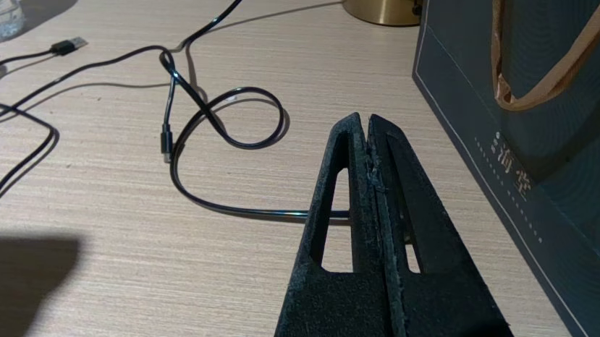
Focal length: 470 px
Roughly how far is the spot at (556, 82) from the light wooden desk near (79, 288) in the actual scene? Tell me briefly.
Close to 259 millimeters.

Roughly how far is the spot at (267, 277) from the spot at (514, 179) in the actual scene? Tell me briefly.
Close to 150 millimeters.

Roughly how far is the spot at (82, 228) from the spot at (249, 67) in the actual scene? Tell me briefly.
Close to 196 millimeters.

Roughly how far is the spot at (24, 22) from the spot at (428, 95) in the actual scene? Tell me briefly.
Close to 415 millimeters.

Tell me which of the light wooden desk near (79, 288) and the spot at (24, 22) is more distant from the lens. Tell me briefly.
The spot at (24, 22), I'd say.

